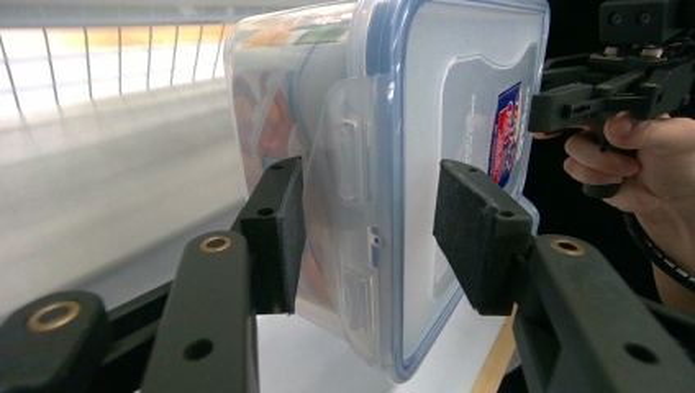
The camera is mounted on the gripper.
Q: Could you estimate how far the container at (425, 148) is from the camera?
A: Approximately 0.134 meters.
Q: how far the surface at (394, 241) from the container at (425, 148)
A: Approximately 0.039 meters.
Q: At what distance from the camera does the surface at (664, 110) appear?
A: Approximately 0.220 meters.
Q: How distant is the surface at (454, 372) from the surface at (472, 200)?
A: Approximately 0.300 meters.
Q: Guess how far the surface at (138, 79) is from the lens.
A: Approximately 0.363 meters.
